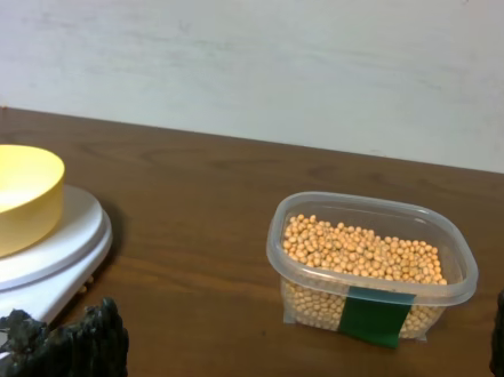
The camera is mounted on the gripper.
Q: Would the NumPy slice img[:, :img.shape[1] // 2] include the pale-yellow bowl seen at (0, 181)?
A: yes
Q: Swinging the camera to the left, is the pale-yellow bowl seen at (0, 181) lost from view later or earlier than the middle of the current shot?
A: later
